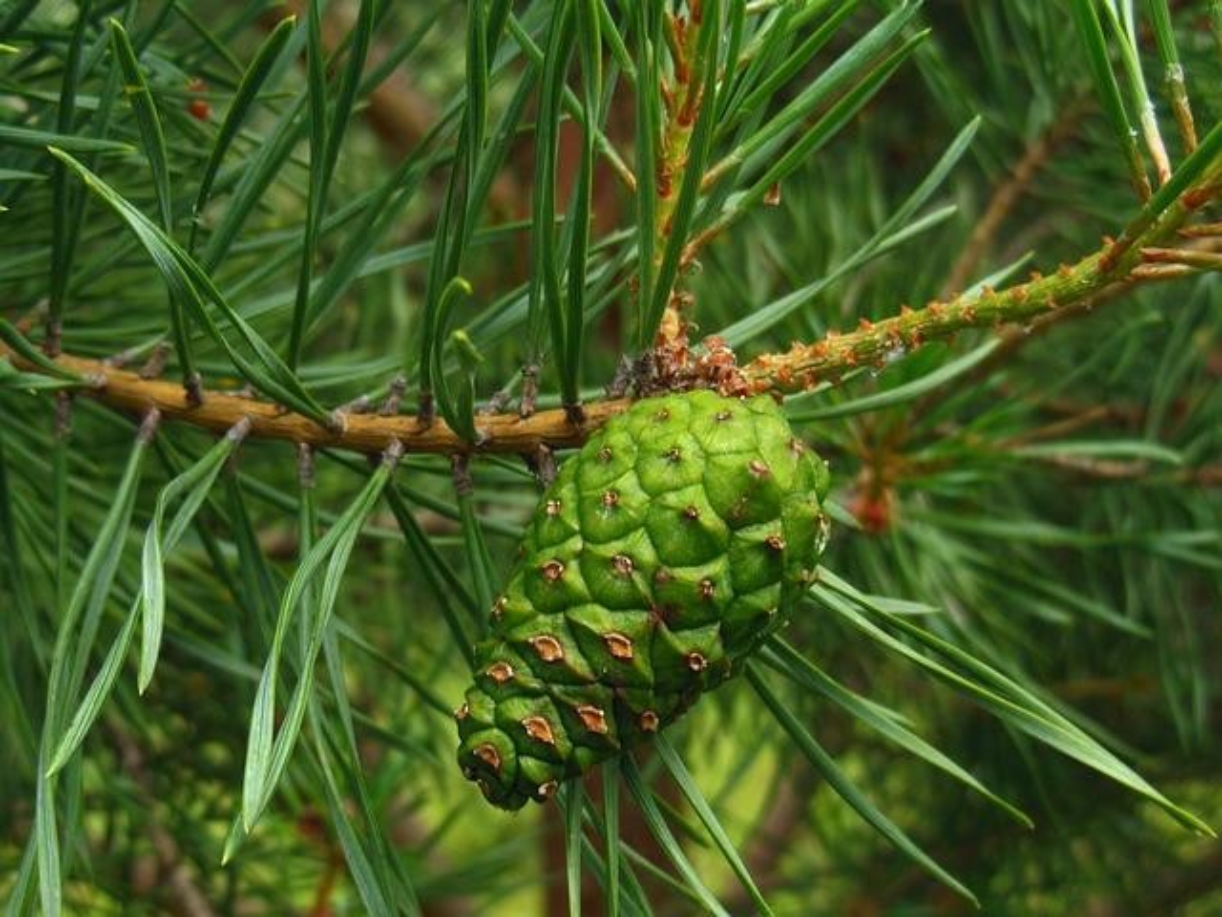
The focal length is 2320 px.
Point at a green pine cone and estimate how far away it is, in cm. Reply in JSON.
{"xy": [640, 587], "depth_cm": 20.7}
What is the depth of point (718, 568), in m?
0.207
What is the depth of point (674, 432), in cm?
21.0
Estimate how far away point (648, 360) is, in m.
0.223
